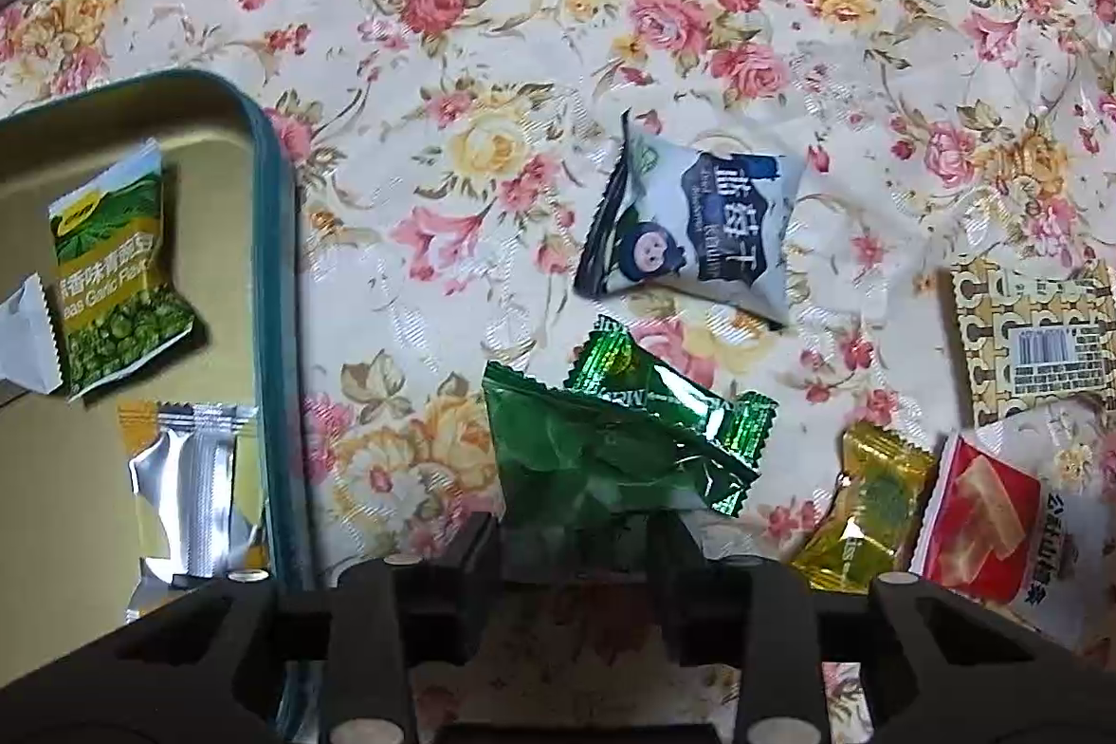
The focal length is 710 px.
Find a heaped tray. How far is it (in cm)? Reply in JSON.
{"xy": [14, 466], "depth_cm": 17.7}
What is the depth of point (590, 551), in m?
0.15
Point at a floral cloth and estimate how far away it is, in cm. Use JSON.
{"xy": [447, 38], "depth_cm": 21.0}
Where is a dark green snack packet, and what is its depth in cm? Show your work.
Location: (620, 372)
Edges: (581, 350), (769, 429)
Apparent span = sqrt((769 - 581)^2 + (429 - 350)^2) = 204 px
Actual span: about 5.6 cm
Depth = focal length * actual span / apparent span = 710 * 5.6 / 204 = 19.5 cm
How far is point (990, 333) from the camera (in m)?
0.19
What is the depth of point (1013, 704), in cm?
5.8
